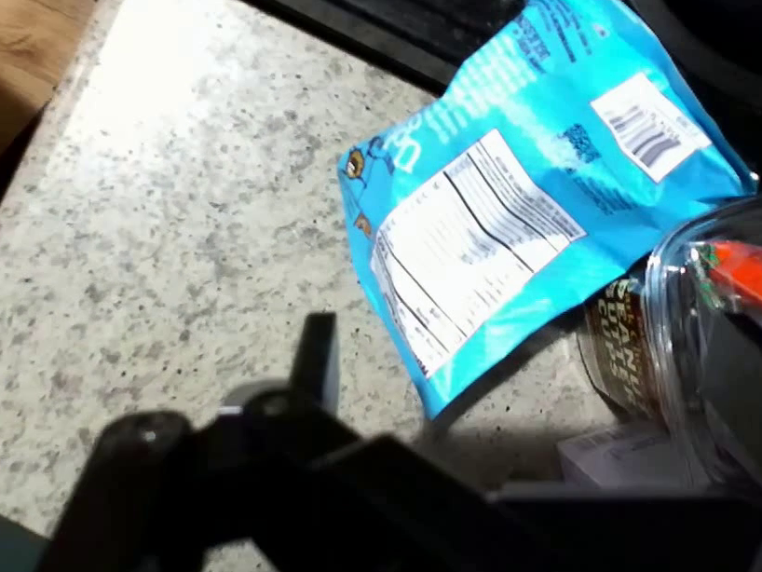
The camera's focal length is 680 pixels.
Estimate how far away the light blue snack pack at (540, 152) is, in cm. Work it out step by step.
Real size ≈ 15.2 cm
Endpoints: (359, 280), (670, 61)
Size in pixels = √((670 − 359)² + (280 − 61)²) = 380 px
Depth = focal length × real size / size in pixels = 680 × 15.2 / 380 = 27.2 cm
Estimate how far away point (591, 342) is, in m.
0.343
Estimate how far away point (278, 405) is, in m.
0.114
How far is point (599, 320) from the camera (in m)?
0.326
